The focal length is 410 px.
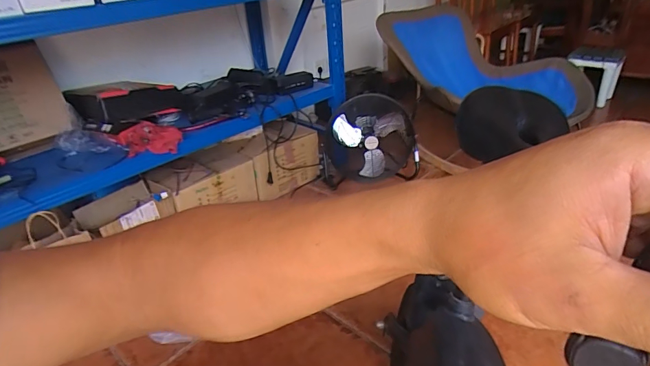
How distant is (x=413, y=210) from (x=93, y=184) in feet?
4.184

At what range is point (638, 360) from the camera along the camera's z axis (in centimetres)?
15.5

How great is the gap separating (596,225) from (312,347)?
1068 millimetres

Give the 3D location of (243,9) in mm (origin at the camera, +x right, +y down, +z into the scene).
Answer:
(-388, -824, 1953)

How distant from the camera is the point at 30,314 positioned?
0.702ft

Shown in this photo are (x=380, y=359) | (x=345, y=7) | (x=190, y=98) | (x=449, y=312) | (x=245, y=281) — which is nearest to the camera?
(x=245, y=281)

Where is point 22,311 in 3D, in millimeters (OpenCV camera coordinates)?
(-157, 67, 212)

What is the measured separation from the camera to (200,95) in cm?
148.1

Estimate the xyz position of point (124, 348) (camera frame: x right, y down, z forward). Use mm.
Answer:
(-544, 447, 1109)

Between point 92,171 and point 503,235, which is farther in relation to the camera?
point 92,171

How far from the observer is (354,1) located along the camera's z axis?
2.617 m

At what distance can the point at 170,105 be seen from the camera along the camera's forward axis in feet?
4.598

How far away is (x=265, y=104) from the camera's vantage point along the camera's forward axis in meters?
1.589

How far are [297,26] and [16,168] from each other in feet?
4.379

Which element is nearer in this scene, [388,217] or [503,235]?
[503,235]

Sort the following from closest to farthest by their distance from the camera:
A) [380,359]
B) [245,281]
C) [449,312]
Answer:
[245,281] → [449,312] → [380,359]

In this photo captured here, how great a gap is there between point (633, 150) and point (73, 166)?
1.399 metres

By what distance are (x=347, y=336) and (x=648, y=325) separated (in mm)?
1088

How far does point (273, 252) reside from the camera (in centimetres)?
21.4

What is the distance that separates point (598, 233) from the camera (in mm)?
132

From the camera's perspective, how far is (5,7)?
93.6 cm

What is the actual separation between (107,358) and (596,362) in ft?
4.008

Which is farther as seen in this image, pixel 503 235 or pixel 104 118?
pixel 104 118
